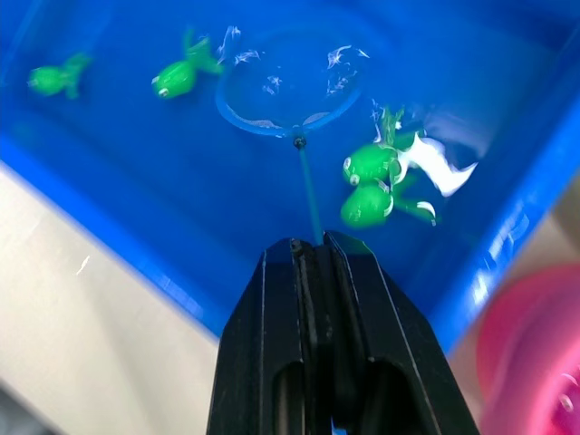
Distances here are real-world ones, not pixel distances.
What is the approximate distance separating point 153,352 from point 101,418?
0.193 ft

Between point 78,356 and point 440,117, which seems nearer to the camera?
point 440,117

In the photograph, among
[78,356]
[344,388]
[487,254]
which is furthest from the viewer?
[78,356]

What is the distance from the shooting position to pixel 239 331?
0.201ft

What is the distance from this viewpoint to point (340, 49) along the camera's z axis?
0.159 metres

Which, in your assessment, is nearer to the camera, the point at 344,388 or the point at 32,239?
the point at 344,388

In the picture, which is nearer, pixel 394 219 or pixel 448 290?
pixel 448 290

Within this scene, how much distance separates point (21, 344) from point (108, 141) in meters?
0.142

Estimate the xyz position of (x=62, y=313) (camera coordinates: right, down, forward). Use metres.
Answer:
(-0.138, 0.060, 0.213)

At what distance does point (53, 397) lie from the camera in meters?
0.213

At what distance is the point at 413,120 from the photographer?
5.98 inches

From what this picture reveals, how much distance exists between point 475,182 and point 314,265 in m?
0.101

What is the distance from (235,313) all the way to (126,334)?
0.163 m

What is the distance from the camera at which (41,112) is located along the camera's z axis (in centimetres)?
21.3

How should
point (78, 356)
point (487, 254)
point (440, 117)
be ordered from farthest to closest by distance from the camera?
point (78, 356) → point (440, 117) → point (487, 254)

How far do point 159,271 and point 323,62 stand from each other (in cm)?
11.4

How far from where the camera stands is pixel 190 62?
177mm

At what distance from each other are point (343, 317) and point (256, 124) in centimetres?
12.0

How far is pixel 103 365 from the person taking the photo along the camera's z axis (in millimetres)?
206

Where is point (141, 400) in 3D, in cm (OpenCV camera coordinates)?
(-8.4, 10.4, 19.8)

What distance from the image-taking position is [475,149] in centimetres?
14.6

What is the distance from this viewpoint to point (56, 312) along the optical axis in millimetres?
215

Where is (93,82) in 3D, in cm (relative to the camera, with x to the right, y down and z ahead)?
(-11.4, -7.7, 20.3)
